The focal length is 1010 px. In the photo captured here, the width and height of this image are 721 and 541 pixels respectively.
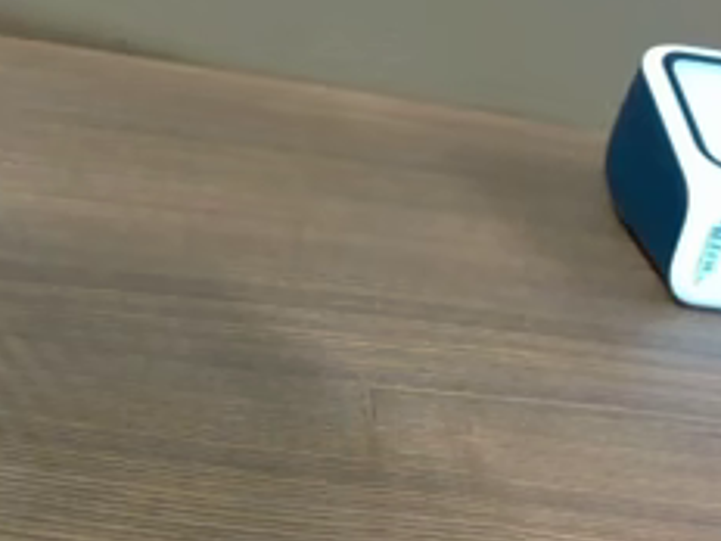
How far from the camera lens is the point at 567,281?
0.50 meters

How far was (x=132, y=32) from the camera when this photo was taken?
59.6cm

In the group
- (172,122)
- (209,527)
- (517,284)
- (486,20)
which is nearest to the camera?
(209,527)

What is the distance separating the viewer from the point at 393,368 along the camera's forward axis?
412 mm

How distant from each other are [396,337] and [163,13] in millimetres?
278

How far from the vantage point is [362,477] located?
357 millimetres

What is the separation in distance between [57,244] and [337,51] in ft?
0.84

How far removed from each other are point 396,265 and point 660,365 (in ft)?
0.40

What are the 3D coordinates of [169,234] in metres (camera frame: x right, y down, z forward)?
(-0.087, -0.016, 0.452)

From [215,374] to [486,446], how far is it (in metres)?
0.10

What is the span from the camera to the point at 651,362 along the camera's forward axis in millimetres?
459

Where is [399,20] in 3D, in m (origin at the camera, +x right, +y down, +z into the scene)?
(0.022, -0.152, 0.611)

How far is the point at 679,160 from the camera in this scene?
0.48 m

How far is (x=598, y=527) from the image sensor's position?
367 millimetres

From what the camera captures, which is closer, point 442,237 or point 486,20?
point 442,237

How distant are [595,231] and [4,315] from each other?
31.2 cm

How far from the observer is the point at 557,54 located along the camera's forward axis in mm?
635

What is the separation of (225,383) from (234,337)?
0.095 feet

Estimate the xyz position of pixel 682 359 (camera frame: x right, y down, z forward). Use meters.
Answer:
(0.139, 0.038, 0.467)

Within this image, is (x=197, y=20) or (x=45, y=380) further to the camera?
(x=197, y=20)

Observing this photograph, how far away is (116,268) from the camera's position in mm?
420

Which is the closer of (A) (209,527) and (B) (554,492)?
(A) (209,527)

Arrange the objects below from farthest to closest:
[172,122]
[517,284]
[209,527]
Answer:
[172,122] > [517,284] > [209,527]
